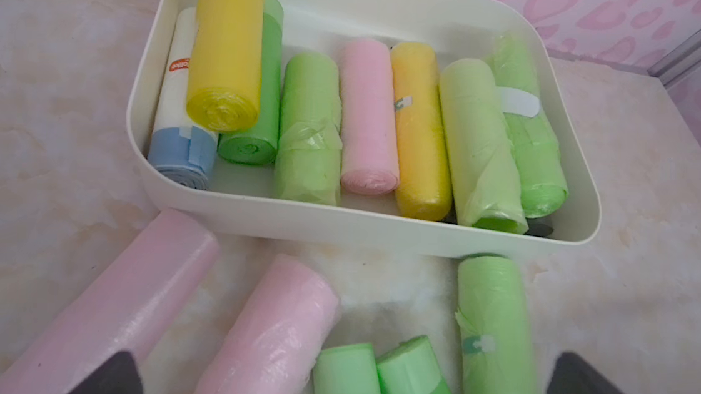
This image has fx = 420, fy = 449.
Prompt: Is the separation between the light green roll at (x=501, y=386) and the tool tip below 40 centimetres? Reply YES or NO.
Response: YES

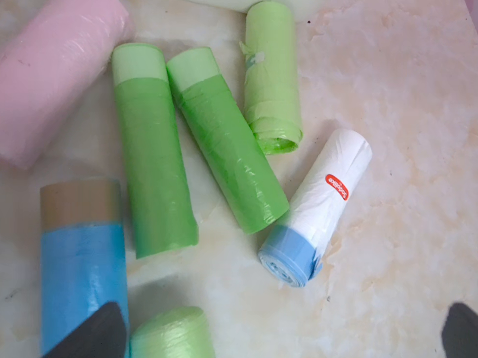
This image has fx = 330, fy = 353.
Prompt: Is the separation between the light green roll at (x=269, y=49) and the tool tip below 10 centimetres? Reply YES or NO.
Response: NO

